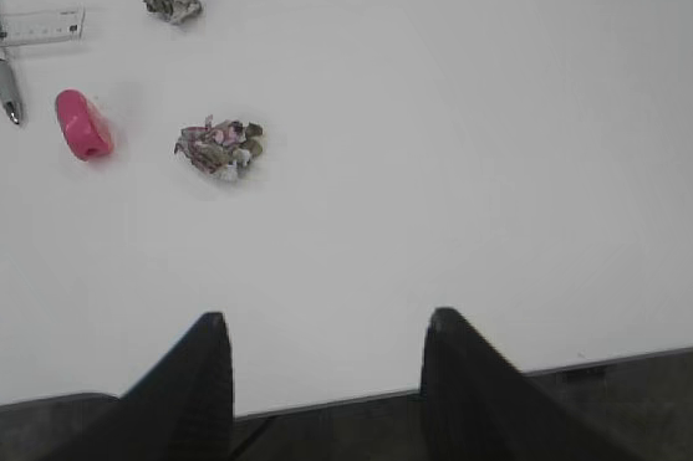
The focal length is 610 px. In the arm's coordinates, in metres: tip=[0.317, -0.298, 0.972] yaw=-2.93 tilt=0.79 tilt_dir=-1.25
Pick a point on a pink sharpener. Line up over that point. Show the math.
Pink sharpener: at (85, 126)
Spot straight below the gripper: (358, 387)
Error right in the image ≈ -0.156 m
Error up in the image ≈ 0.149 m
Image right, in the arm's axes = (cos(yaw), sin(yaw)) = (cos(-2.93), sin(-2.93)) = (-0.978, -0.210)
Image up, in the arm's axes = (-sin(yaw), cos(yaw)) = (0.210, -0.978)
Move = error right · image right + error up · image up = -0.156 · (-0.978, -0.210) + 0.149 · (0.210, -0.978) = (0.184, -0.113) m
Goal = tip + move = (0.317, -0.298) + (0.184, -0.113) = (0.501, -0.411) m
Length of the move = √(0.184² + (-0.113)²) = 0.216 m
Lined up already (within 0.02 m)? 0.216 ≥ 0.02, so no
